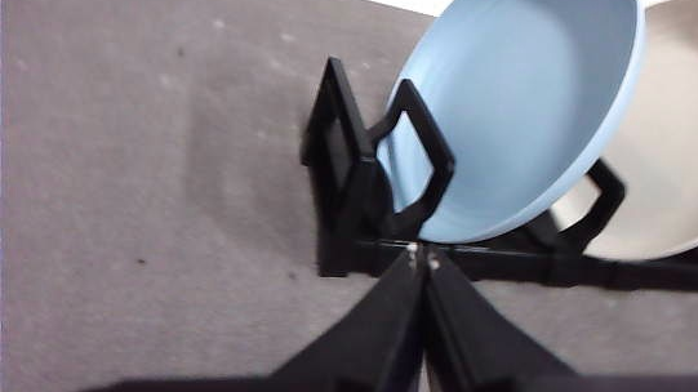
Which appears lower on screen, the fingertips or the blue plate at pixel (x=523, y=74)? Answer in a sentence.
The fingertips are lower in the picture.

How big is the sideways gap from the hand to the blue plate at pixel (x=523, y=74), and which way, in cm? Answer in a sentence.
The lateral shift required before the jaws line up with the blue plate at pixel (x=523, y=74) is 6.6cm to the right.

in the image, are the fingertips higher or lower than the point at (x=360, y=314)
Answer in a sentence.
The fingertips are higher in the image.

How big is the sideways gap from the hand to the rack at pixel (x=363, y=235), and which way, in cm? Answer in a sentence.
The lateral shift required before the jaws line up with the rack at pixel (x=363, y=235) is 3.5cm to the left.

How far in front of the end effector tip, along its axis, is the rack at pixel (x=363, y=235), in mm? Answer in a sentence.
Along where the gripper points, the separation between its tips and the rack at pixel (x=363, y=235) is 187mm.

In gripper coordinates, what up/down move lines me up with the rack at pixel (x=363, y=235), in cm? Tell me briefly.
Move 9.7cm down.

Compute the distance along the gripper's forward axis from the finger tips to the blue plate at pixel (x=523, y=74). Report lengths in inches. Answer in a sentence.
The forward offset of the blue plate at pixel (x=523, y=74) from the gripper's fingertips along the gripper's axis is 10.2in.

